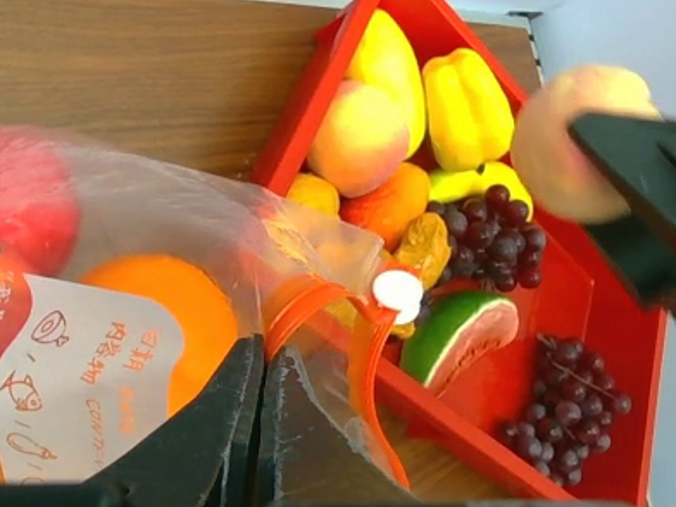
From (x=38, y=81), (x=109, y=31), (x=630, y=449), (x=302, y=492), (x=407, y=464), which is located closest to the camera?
(x=302, y=492)

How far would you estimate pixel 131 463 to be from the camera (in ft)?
0.266

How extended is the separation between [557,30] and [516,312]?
0.388 m

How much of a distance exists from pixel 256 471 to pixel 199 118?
0.392 meters

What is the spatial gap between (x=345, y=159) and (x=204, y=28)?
14.0cm

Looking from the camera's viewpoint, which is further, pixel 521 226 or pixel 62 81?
pixel 521 226

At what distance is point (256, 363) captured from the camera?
128 millimetres

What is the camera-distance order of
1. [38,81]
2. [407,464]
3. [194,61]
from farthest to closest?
[407,464] > [194,61] > [38,81]

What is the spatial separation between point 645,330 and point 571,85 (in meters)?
0.423

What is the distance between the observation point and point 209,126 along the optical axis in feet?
1.480

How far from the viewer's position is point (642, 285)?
344 millimetres

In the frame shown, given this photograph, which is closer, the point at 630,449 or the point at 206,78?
the point at 206,78

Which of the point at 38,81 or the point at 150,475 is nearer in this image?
the point at 150,475

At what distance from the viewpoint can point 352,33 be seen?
0.445 meters

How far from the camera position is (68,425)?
0.573 feet

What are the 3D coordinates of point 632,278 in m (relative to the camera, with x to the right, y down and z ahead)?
(0.148, 0.013, 0.347)

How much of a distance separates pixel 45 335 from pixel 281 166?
0.215 m

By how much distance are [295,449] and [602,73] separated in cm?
27.5

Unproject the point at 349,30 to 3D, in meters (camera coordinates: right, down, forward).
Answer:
(0.007, -0.148, 0.445)

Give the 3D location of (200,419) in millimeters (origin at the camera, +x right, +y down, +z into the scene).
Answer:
(-20, 24, 98)

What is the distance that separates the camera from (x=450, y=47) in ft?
1.762

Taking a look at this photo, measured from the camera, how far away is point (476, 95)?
510mm

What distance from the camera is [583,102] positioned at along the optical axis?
299mm
